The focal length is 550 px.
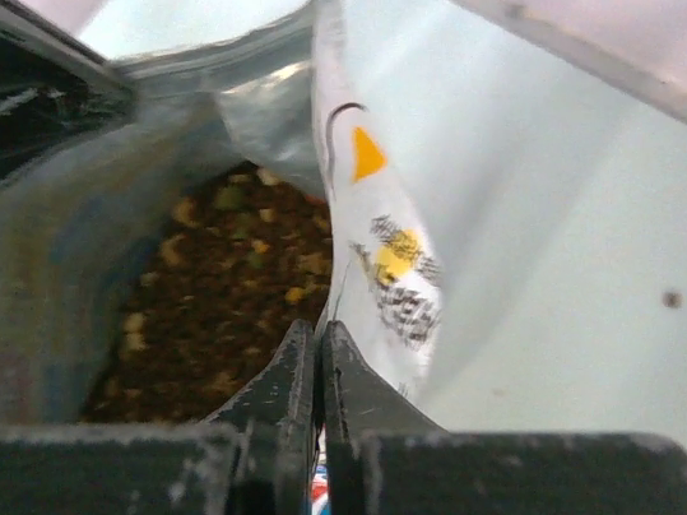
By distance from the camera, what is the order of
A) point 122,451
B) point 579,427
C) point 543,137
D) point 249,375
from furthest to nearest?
point 543,137 > point 579,427 > point 249,375 > point 122,451

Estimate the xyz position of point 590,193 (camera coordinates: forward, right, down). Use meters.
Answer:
(0.420, 0.186, -0.048)

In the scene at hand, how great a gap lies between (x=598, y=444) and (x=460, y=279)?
0.393 m

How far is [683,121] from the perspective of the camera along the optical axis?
0.425 metres

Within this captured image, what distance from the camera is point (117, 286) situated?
287 millimetres

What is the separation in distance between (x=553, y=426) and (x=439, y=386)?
82 millimetres

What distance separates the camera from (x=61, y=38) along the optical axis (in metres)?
0.141

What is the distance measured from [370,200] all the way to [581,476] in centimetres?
13.5

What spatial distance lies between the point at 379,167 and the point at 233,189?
0.152 m

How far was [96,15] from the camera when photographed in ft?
1.792

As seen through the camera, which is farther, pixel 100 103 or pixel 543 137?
pixel 543 137

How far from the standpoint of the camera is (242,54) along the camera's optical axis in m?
0.171

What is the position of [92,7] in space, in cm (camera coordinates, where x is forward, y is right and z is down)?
(55.0, -25.7, -25.6)

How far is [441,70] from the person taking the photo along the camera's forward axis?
0.465m

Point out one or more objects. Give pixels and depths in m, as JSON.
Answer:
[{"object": "kibble", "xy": [216, 297], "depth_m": 0.293}, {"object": "bag wall", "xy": [388, 265], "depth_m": 0.159}]

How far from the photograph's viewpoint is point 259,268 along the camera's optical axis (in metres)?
0.290

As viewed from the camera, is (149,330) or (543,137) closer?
(149,330)

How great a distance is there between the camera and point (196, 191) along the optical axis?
0.994ft
